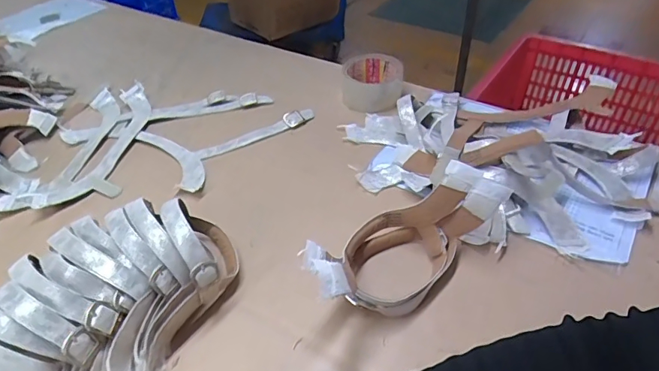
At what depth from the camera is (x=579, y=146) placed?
1.891 ft

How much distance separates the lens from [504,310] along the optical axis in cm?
44.1

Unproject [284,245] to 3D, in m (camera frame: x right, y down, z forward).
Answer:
(-0.049, 0.066, 0.509)

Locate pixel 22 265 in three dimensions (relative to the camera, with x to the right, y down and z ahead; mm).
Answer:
(-252, 66, 381)

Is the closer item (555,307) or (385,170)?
(555,307)

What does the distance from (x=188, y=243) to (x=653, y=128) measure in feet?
3.17

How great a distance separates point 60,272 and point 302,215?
256 millimetres

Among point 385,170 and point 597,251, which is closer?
point 597,251

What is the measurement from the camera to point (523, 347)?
13.70 inches

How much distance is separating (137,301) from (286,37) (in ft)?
7.60

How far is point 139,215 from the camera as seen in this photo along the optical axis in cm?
42.1

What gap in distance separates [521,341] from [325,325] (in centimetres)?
16.5

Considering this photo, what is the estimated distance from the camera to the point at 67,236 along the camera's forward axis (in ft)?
1.34

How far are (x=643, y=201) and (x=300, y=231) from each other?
0.38 meters

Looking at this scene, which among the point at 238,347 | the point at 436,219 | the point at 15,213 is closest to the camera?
the point at 238,347

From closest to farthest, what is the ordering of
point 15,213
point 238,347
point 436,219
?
point 238,347 < point 436,219 < point 15,213

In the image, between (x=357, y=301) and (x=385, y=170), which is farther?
(x=385, y=170)

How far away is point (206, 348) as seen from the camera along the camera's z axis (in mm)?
415

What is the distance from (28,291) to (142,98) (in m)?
0.41

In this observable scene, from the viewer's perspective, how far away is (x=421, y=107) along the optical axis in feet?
2.08

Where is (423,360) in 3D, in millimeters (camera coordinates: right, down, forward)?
(81, 150, 397)

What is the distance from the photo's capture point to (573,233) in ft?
1.58

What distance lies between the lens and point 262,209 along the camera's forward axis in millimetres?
555
